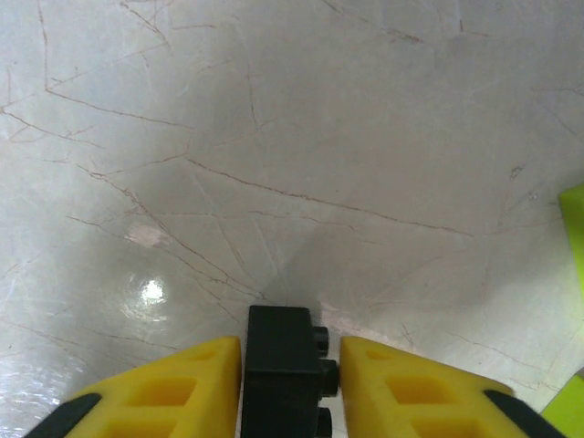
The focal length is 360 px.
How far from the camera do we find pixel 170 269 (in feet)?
0.358

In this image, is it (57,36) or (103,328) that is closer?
(57,36)

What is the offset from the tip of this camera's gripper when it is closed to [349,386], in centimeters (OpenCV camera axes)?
(1.3, 0.1, -1.5)

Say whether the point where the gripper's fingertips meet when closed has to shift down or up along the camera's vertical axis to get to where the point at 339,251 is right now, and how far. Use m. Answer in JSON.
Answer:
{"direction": "up", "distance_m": 0.026}

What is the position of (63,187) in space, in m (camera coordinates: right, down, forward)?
(-0.063, -0.009, 0.101)

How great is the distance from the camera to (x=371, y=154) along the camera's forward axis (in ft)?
0.337

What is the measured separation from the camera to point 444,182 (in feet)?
0.348

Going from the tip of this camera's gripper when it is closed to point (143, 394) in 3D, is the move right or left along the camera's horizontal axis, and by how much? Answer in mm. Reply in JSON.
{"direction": "left", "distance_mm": 28}

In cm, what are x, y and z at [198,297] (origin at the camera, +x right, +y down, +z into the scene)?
(-2.8, 2.4, 11.2)

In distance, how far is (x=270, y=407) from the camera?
79mm

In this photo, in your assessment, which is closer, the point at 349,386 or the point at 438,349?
the point at 349,386

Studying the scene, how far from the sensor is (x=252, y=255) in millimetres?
109

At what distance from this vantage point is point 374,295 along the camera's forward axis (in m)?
0.115

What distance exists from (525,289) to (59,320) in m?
0.151

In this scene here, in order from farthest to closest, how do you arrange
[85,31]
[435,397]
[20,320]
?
[20,320], [85,31], [435,397]

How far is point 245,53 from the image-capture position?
0.307 feet

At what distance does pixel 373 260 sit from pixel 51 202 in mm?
97

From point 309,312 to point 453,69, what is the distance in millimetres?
79

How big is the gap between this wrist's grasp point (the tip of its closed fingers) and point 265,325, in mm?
11

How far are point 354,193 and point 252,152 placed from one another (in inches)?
1.26

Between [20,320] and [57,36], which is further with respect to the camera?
[20,320]

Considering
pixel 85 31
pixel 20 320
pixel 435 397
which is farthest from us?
pixel 20 320

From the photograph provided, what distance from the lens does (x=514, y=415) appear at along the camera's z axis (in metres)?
0.056

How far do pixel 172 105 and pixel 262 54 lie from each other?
2.8 cm

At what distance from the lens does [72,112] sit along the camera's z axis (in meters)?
0.095

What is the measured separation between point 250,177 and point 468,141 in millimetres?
64

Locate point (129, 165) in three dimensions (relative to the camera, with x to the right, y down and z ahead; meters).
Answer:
(-0.044, -0.015, 0.100)
